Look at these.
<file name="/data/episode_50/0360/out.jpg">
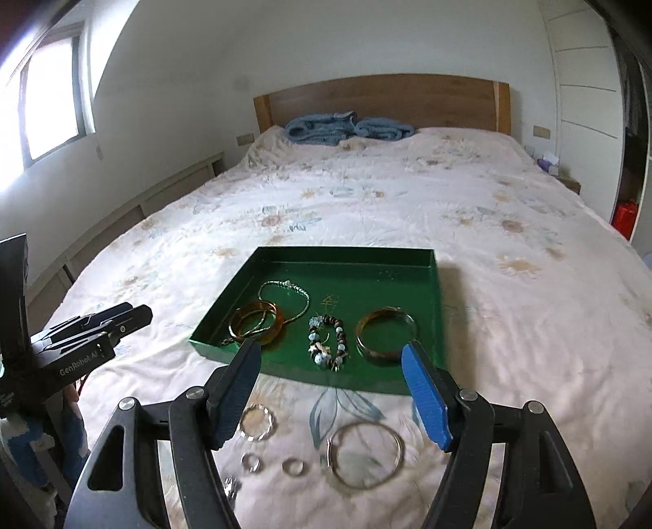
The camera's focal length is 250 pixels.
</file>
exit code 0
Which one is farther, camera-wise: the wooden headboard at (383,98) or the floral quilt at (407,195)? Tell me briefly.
The wooden headboard is the farther one.

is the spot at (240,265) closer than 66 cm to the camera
yes

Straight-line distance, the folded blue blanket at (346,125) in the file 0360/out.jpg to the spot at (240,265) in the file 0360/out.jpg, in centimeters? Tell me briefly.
approx 119.9 cm

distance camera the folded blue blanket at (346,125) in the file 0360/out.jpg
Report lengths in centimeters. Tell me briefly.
About 126.0 cm.

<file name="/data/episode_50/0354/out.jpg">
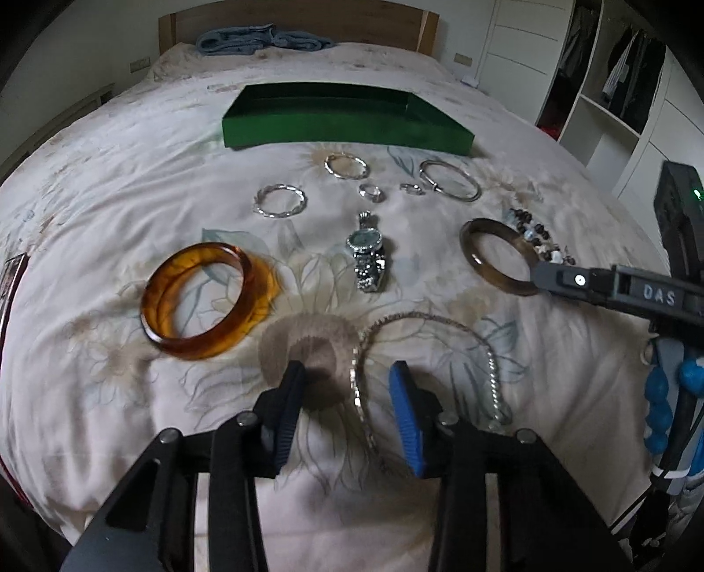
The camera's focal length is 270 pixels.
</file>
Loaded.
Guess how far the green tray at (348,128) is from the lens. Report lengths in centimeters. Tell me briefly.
25.0 cm from the camera.

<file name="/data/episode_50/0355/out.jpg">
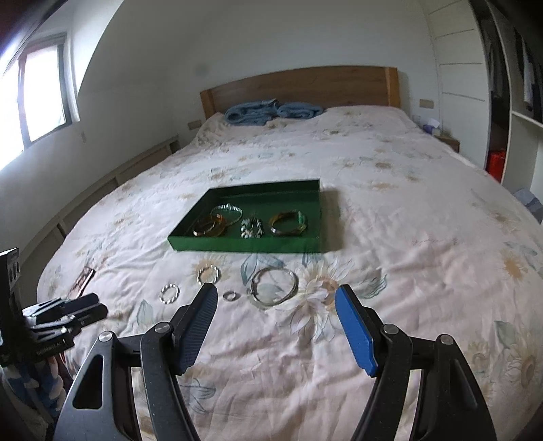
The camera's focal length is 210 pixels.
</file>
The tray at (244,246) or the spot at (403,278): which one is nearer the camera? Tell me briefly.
I'd say the spot at (403,278).

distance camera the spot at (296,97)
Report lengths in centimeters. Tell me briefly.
Its depth is about 156.2 cm.

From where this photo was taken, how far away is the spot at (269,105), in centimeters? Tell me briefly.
Maybe 140.8 cm.

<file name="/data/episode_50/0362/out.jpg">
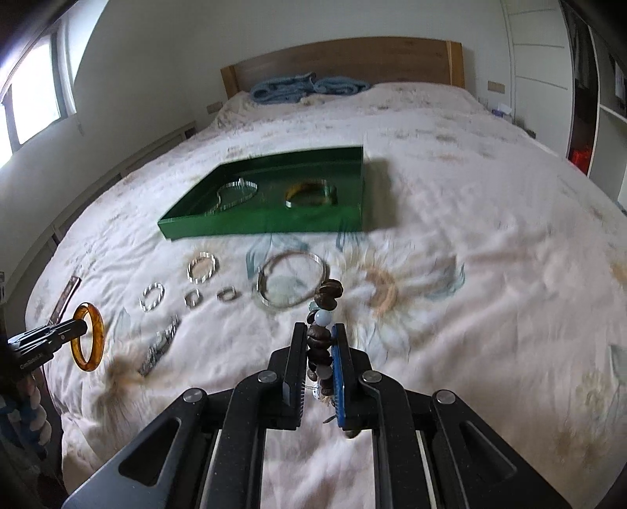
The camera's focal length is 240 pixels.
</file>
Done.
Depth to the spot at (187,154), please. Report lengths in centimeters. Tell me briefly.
88.1 cm from the camera.

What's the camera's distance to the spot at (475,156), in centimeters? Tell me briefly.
Around 37.8 cm.

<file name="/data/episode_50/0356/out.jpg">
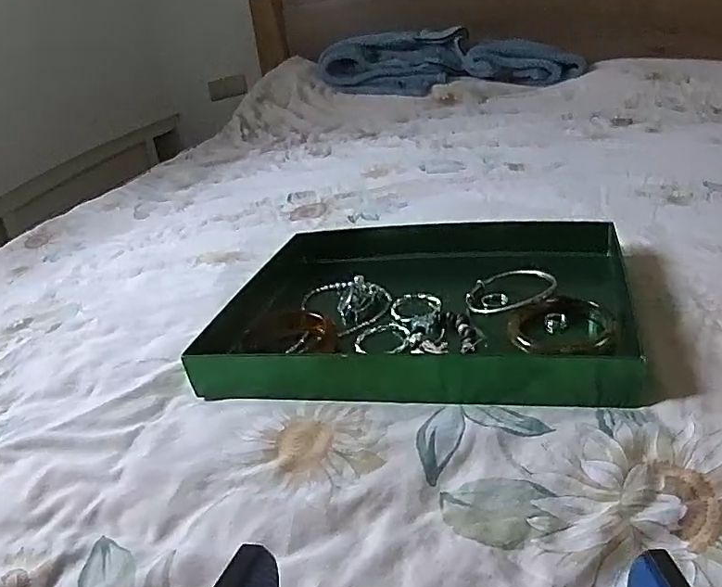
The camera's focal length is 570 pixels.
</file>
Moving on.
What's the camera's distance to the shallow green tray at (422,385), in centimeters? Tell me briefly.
About 33.3 cm.

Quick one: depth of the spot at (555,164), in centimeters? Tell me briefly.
It's 78.3 cm away.

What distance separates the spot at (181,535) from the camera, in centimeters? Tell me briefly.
I'd say 27.6 cm.

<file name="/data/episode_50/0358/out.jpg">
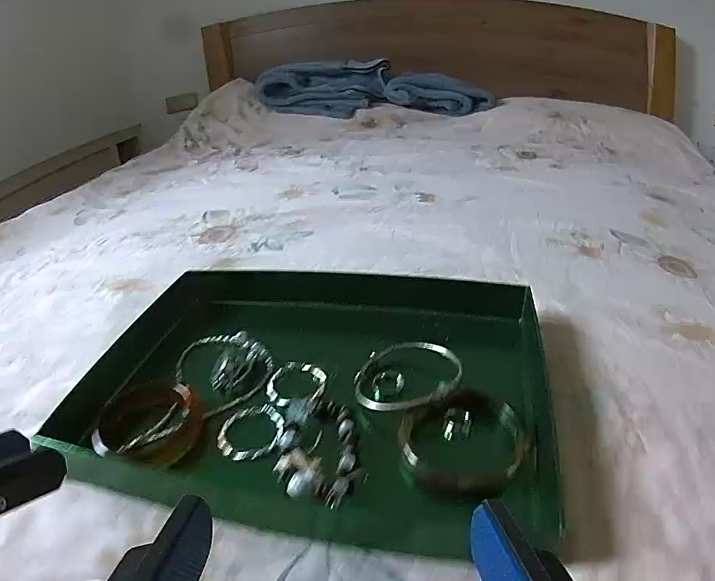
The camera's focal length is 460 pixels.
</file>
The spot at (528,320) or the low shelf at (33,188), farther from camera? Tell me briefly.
The low shelf at (33,188) lies farther out.

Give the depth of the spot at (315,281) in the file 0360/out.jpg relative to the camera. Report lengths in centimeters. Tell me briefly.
Around 39.2 cm.

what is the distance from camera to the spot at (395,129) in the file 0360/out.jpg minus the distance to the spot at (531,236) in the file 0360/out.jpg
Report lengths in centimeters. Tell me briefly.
Roughly 82.1 cm farther from the camera.

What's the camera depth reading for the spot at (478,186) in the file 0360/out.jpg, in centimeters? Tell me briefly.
Estimated at 64.4 cm.

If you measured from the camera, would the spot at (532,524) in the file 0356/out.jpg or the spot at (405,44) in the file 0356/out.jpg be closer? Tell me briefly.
It looks like the spot at (532,524) in the file 0356/out.jpg is nearer.

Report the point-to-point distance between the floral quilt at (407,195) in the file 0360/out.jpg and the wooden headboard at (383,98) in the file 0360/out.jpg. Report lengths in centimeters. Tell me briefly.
Roughly 120.9 cm.

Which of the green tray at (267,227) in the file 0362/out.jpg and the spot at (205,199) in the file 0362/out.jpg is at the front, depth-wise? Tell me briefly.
The green tray at (267,227) in the file 0362/out.jpg is the nearer one.

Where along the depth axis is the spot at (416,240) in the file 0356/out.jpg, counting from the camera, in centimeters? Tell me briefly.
About 53.2 cm.

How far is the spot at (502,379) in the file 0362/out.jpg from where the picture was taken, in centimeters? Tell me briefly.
I'd estimate 12.2 cm.

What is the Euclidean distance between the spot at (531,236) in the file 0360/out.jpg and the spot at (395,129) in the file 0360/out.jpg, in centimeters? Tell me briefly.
Just about 111.7 cm.

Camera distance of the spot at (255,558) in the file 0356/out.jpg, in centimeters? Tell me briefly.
Looks like 10.7 cm.

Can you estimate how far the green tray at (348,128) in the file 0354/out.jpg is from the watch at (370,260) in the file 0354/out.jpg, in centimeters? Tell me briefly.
They're about 17.9 cm apart.

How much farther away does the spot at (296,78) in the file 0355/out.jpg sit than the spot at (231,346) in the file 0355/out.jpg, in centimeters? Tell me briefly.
The gap is 123.4 cm.

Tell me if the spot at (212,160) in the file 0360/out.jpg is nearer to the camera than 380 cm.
yes

